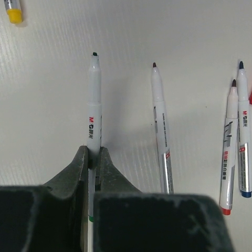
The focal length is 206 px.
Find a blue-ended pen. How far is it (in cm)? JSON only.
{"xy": [242, 142], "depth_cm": 19.7}
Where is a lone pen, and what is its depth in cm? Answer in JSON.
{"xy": [160, 126], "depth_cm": 18.3}
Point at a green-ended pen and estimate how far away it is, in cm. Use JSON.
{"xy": [95, 105], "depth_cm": 12.8}
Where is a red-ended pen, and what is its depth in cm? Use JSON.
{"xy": [227, 152], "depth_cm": 19.7}
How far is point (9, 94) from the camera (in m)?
0.168
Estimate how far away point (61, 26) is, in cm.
16.3
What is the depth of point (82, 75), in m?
0.172
